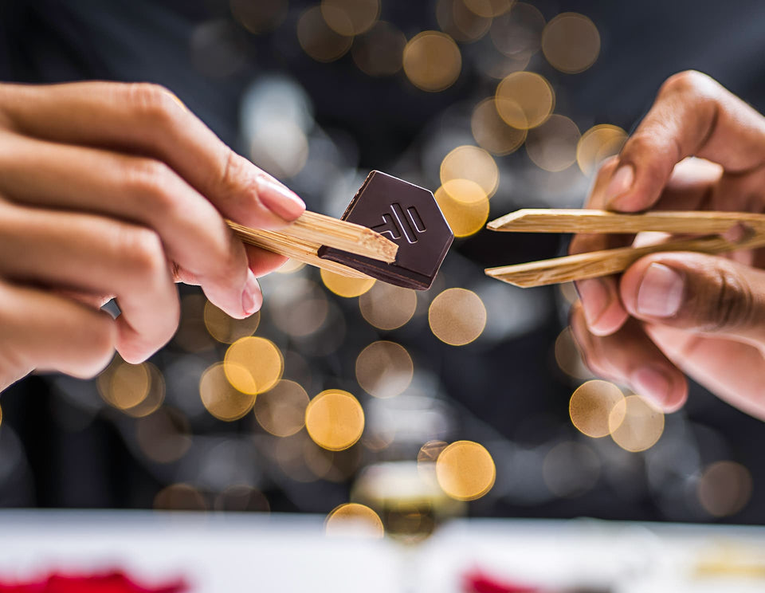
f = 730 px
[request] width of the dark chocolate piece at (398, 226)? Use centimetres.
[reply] Maybe 3.0 cm.
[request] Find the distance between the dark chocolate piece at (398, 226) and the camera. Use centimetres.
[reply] It's about 19.9 cm away.
